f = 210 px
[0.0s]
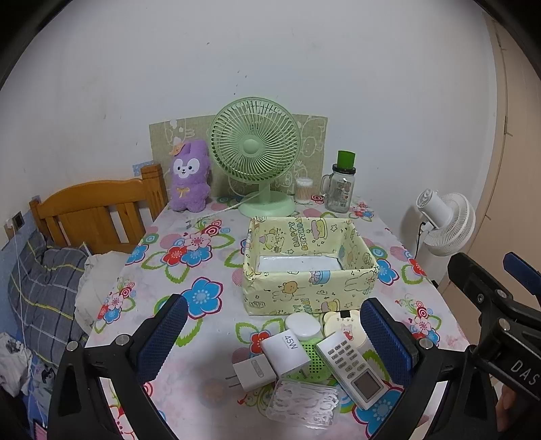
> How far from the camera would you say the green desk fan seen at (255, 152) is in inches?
approx. 17.1 inches
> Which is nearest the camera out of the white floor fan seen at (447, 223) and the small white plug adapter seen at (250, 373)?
the small white plug adapter
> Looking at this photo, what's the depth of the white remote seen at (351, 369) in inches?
approx. 8.5 inches
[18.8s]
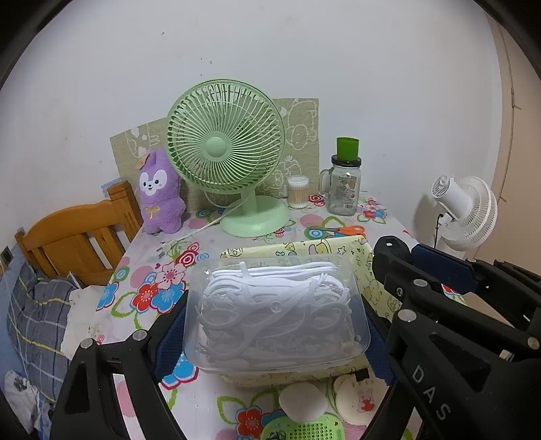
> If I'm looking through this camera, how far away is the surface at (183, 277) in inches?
approx. 14.5 inches
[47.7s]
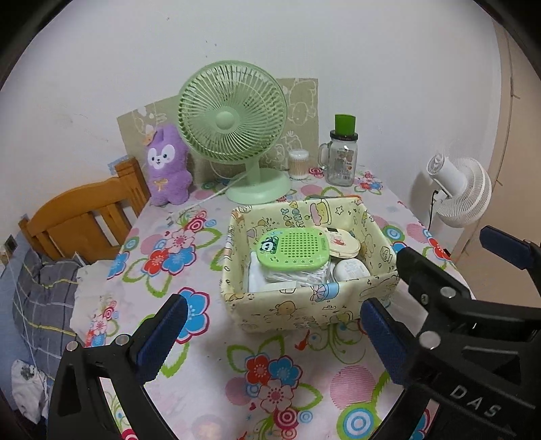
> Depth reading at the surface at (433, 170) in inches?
approx. 21.1 inches
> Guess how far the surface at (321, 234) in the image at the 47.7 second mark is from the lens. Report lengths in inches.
approx. 10.7 inches
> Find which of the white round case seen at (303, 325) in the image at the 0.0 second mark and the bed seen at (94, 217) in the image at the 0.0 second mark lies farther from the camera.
the bed
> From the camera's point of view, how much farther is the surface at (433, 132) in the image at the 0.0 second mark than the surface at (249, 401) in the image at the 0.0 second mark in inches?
approx. 15.5 inches
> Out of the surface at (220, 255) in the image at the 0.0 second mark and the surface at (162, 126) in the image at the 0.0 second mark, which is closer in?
the surface at (220, 255) in the image at the 0.0 second mark
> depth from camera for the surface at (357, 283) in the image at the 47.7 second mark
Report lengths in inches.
approx. 7.4 inches
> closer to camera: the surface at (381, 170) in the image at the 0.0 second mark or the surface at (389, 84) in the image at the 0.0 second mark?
the surface at (389, 84) in the image at the 0.0 second mark
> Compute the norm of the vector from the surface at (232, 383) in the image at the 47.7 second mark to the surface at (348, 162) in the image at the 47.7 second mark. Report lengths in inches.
approx. 20.1 inches
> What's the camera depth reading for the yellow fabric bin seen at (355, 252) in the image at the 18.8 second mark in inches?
approx. 11.0 inches
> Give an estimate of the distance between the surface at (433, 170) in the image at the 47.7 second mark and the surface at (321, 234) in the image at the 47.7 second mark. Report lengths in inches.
approx. 23.7 inches
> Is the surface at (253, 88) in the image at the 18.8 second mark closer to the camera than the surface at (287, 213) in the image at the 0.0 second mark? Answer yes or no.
yes
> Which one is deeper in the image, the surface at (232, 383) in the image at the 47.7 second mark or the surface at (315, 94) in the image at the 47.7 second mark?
the surface at (315, 94) in the image at the 47.7 second mark
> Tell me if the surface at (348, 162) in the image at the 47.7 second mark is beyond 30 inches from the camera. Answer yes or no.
no
